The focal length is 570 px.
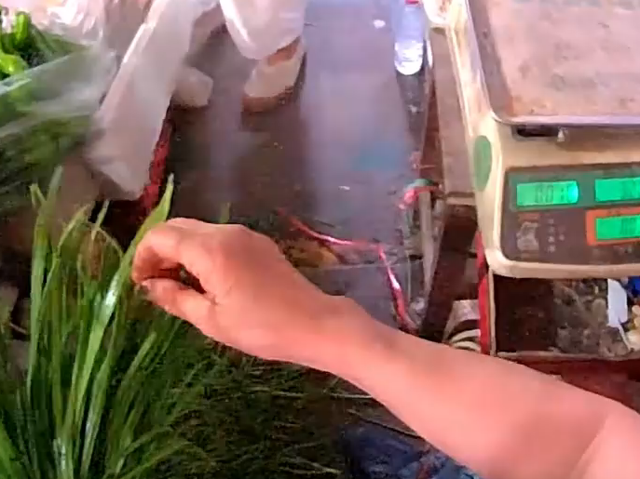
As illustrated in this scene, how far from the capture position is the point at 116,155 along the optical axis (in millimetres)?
904

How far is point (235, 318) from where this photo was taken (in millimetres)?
342

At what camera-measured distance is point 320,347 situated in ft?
1.112

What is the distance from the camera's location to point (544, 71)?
1.444 feet

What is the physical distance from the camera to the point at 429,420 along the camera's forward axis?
33.8 cm

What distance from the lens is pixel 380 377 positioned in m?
0.341

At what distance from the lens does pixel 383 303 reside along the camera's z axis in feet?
3.125
